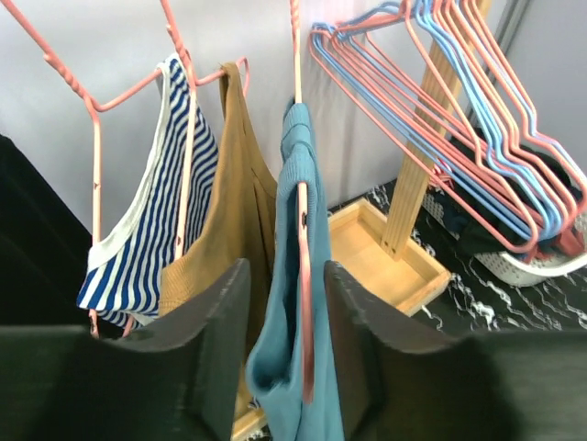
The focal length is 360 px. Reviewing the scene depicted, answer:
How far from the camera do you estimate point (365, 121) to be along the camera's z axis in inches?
26.73

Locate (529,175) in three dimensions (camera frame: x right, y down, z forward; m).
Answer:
(0.184, -0.038, 0.278)

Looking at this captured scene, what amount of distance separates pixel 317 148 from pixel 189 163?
44.3 cm

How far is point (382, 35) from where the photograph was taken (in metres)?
0.565

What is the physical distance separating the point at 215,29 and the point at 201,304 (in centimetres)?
42.0

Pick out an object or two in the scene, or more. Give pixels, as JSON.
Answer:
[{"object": "pink hanger", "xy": [302, 275]}]

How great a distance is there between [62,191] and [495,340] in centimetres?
52.9

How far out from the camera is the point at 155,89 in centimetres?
43.4

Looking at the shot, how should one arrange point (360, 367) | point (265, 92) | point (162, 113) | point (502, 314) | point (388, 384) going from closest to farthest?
point (388, 384) < point (360, 367) < point (162, 113) < point (265, 92) < point (502, 314)

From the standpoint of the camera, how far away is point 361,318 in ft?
0.294

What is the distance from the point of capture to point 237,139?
336 mm

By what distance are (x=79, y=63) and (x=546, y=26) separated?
749mm

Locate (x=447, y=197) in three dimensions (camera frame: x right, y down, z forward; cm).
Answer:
(28.0, -4.8, 65.6)

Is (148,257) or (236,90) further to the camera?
(236,90)

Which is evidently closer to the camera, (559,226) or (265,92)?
(559,226)

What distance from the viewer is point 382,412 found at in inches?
2.71

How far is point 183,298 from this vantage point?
21.7cm

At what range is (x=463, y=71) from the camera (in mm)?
295
